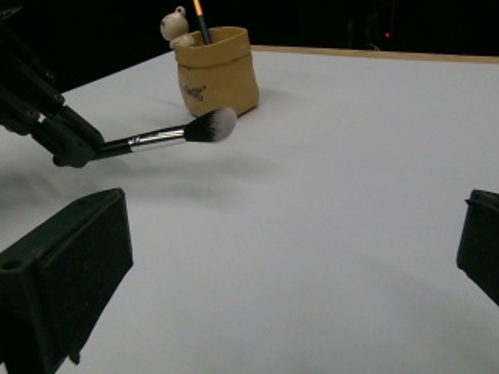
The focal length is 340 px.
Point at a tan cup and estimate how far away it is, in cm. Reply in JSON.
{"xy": [215, 69], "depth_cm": 31.6}
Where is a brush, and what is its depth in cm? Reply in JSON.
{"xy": [209, 128], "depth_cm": 22.9}
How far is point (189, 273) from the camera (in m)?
0.187
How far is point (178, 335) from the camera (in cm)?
15.6
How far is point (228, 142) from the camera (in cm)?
30.8
